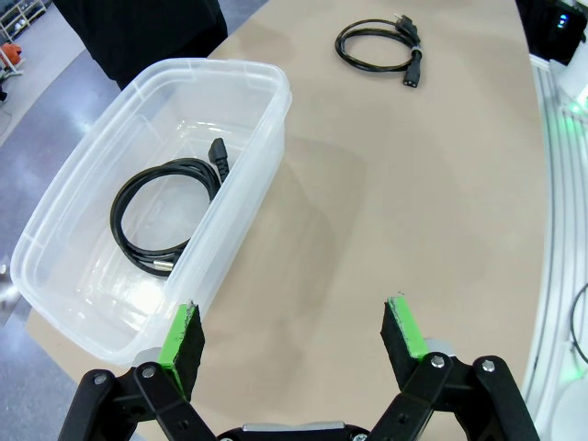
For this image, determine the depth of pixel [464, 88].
456 millimeters

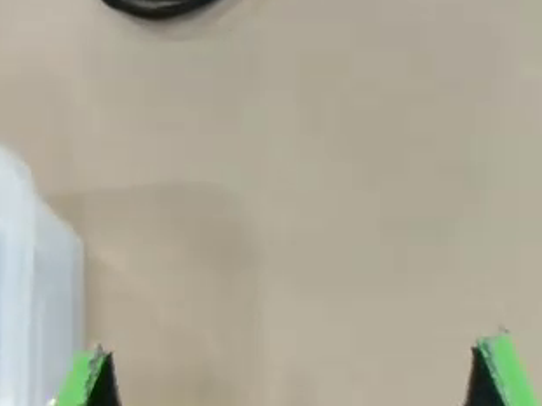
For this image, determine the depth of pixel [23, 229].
297 millimeters

